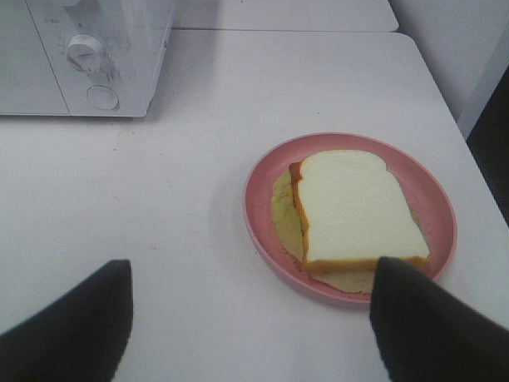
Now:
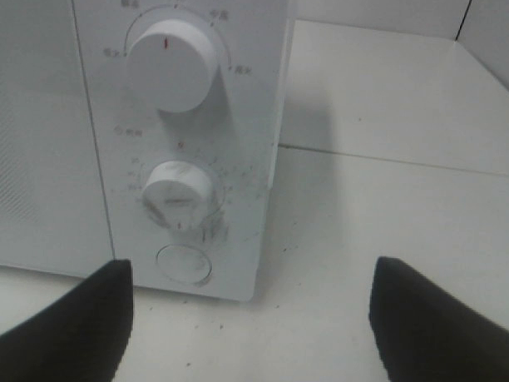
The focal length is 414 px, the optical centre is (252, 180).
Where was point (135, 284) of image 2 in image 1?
[80, 115]
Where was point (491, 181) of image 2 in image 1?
[325, 38]
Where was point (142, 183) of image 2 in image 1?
[66, 49]
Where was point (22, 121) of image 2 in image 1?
out of view
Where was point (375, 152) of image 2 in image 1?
[247, 26]
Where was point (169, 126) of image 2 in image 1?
[71, 15]
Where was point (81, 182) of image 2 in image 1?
[34, 54]
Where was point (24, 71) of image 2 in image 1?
out of view
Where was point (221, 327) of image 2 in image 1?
[133, 132]
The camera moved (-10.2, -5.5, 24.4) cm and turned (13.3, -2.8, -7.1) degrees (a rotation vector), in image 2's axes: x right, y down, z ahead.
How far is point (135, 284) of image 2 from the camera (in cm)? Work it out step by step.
In image 1: (80, 115)
Lens distortion: small
Without the rotation = (80, 115) rotated by (-13.3, 2.8, 7.1) degrees = (109, 193)
Parallax in y = 193 - 284 = -91 px
Pixels from centre = 193 - 180 = 13 px
Depth = (focal length * move down - pixels from centre * move ahead) / parallax = (414 * (-5.5) - 13 * 24.4) / (-91) = (-2277 - 317.2) / (-91) = -2594.2 / (-91) = 28.5 cm
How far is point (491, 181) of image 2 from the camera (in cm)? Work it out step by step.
In image 1: (325, 38)
Lens distortion: small
Without the rotation = (325, 38) rotated by (-13.3, 2.8, 7.1) degrees = (353, 149)
Parallax in x = 353 - 491 = -138 px
Pixels from centre = 353 - 252 = 101 px
Depth = (focal length * move right - pixels from centre * move ahead) / parallax = (414 * (-10.2) - 101 * 24.4) / (-138) = (-4222.8 - 2464.4) / (-138) = -6687.2 / (-138) = 48.5 cm
